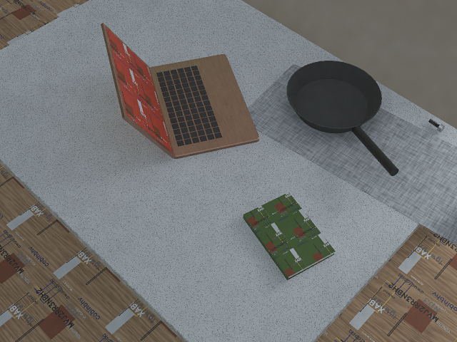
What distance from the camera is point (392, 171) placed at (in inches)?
52.55

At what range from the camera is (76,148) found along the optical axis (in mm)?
1459

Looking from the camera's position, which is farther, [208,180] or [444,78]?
[444,78]

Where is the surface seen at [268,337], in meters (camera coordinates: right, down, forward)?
(0.078, 0.327, 1.175)

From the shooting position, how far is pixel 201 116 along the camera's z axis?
1.51m

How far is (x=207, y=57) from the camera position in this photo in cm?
164.1

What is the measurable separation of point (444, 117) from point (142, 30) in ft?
3.34

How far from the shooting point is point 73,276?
207.5 centimetres

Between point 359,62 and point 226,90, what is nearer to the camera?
point 226,90

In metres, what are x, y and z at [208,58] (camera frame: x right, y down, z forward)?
(-0.056, -0.309, 1.639)

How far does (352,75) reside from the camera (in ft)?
5.19

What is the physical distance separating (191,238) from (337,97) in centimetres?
55.7

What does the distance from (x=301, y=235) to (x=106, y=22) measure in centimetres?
89.0

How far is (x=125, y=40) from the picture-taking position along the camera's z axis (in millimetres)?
1698

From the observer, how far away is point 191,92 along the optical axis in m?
1.56

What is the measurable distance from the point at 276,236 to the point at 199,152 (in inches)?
11.61

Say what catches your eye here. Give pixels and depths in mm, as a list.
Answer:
- laptop (181,101): 1538 mm
- pan (338,101): 1554 mm

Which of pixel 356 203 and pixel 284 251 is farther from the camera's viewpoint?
pixel 356 203
